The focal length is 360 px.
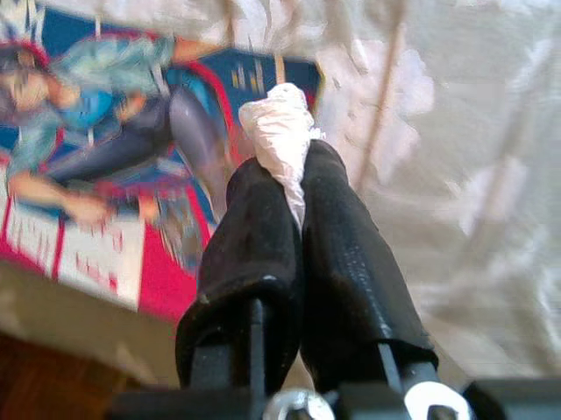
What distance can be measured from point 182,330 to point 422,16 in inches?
8.47

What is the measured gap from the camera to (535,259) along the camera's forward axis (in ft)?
0.56

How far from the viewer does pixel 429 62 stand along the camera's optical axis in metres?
0.20

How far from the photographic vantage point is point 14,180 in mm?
181

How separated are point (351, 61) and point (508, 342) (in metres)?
0.16

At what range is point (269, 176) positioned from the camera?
0.07m

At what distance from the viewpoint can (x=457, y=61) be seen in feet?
0.64

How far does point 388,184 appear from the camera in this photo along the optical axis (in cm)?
18.0

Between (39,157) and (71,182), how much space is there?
0.02 meters

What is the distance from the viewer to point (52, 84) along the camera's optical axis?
0.621ft

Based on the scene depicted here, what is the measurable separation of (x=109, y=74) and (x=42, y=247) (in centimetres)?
9.5

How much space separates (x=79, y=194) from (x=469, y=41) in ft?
0.75

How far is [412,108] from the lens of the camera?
19.0cm

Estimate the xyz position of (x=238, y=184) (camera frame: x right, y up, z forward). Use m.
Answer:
(-0.008, 0.004, 0.072)

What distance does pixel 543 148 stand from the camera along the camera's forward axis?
0.603ft

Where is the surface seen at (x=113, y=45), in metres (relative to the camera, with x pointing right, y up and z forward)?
(-0.089, 0.087, 0.193)

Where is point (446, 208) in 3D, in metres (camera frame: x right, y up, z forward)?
(0.085, -0.002, 0.177)

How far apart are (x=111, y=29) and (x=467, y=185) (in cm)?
20.9
